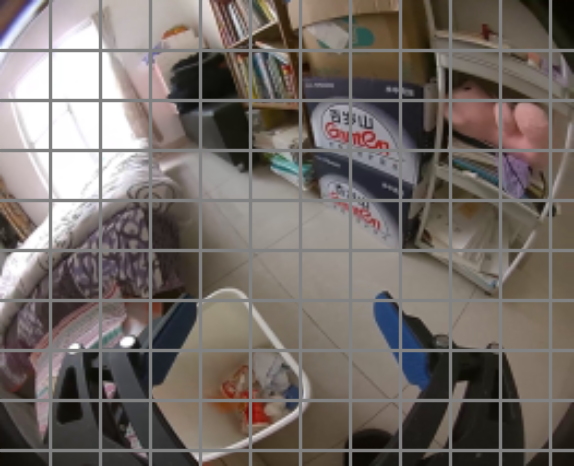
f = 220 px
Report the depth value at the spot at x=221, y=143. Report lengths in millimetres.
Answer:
1070
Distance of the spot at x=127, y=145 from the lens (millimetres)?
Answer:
1224
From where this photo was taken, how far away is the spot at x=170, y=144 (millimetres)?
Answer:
2021
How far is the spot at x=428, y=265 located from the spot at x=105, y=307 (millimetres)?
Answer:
860
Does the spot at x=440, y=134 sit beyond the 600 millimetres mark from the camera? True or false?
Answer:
False.
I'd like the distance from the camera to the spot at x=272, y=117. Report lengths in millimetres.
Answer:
904
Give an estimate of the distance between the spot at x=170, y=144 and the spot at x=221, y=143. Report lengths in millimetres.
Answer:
1411
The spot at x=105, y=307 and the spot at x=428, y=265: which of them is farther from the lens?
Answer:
spot at x=428, y=265
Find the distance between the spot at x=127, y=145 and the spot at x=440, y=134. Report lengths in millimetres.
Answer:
1800
